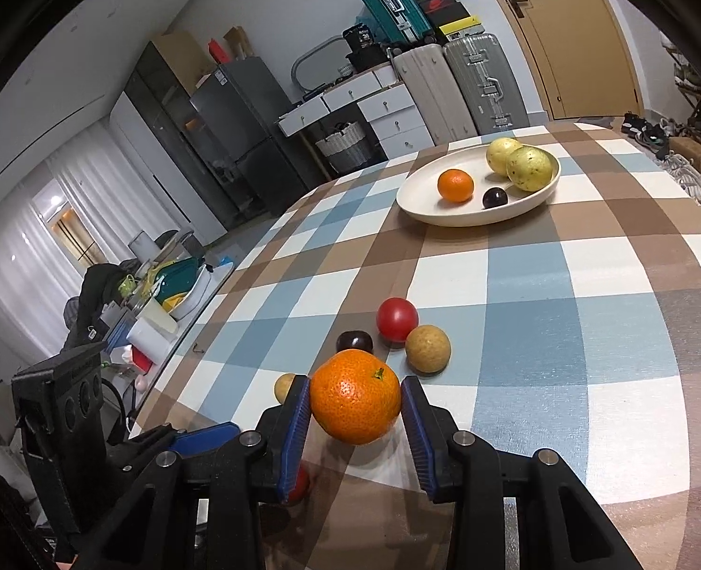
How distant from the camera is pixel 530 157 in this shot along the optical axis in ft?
0.714

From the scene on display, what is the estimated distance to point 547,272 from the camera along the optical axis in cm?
17.3

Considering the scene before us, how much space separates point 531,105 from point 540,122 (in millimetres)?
151

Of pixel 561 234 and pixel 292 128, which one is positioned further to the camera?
pixel 292 128

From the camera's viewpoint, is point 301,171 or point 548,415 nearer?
point 548,415

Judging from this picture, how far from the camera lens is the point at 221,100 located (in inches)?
69.49

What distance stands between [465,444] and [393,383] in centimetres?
4.4

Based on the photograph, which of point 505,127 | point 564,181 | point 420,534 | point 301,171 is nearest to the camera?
point 420,534

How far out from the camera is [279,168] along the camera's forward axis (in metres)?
2.117

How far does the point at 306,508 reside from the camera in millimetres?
131

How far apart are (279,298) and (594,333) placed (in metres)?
0.314

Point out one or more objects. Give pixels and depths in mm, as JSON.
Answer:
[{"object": "dark plum", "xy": [495, 196], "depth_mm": 237}, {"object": "orange mandarin", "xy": [355, 402], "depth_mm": 97}, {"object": "checked worktop", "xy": [554, 326], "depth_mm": 142}]

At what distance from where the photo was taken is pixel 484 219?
0.740ft

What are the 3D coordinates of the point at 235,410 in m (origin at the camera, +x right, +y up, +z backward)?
(-0.104, -0.110, -0.227)

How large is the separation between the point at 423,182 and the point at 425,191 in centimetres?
2.0

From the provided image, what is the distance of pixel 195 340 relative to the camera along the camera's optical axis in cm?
38.5

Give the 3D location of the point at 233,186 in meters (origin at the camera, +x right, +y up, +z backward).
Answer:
(-1.129, 0.977, -2.530)

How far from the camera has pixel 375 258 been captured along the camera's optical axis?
29.8 cm
